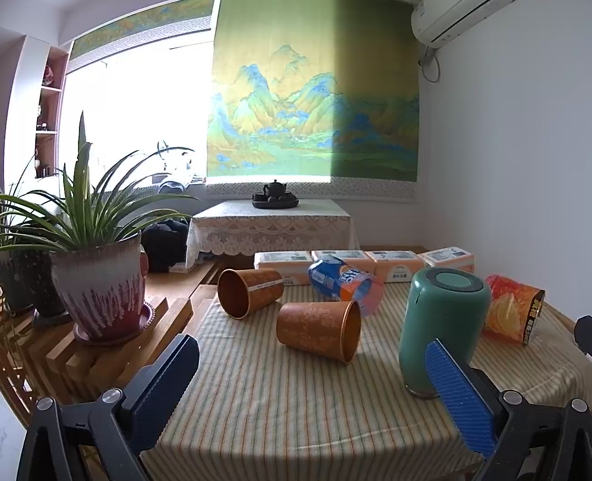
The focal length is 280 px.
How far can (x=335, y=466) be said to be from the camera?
0.174 metres

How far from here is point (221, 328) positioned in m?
0.367

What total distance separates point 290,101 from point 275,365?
5.855 ft

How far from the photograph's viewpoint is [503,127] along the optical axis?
3.220 ft

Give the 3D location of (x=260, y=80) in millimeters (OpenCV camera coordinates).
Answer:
(-255, -1097, 1669)

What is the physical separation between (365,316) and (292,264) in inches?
6.78

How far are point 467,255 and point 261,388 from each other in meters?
0.491

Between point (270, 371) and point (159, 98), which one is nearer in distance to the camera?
point (270, 371)

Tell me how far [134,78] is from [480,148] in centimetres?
314.9

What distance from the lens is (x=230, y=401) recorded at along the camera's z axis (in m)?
0.236

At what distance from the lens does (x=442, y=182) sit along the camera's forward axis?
5.360 feet

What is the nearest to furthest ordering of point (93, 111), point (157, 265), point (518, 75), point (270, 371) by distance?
point (270, 371) < point (518, 75) < point (157, 265) < point (93, 111)

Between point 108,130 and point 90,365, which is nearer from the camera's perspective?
point 90,365

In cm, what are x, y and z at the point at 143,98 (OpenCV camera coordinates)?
(-158.7, -147.1, 227.4)

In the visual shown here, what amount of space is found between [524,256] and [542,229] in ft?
0.515

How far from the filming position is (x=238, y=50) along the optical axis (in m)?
1.596

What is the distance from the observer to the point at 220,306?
0.428 meters

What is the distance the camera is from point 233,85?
1.673 m

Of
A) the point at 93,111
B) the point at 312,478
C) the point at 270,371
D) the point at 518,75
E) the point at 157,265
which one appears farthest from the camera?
the point at 93,111

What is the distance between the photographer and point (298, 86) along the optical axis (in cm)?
168.3

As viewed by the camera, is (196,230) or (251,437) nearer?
(251,437)

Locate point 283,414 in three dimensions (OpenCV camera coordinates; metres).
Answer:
(-0.014, 0.161, 0.221)

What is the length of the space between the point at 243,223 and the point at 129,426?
46.10 inches
